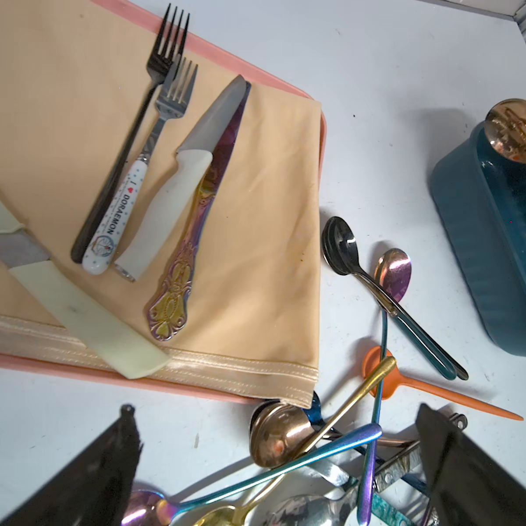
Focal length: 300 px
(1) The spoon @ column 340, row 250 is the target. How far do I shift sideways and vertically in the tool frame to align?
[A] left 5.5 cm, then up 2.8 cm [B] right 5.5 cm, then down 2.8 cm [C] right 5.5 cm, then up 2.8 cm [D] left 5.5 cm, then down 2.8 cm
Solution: B
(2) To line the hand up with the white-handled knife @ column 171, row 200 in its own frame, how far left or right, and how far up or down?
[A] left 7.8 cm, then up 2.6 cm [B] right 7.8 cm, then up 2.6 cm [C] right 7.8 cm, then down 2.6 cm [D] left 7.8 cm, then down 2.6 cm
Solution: A
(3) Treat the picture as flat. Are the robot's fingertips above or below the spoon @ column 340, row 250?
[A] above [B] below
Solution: B
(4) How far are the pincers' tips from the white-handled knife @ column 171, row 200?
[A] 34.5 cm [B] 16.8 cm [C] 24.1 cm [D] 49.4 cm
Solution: B
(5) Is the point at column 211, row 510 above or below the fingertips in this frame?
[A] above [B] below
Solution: B
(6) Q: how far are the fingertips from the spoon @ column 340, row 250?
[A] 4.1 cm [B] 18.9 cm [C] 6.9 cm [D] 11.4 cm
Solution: B
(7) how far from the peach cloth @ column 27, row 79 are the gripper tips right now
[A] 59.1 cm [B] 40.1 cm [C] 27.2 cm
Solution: C
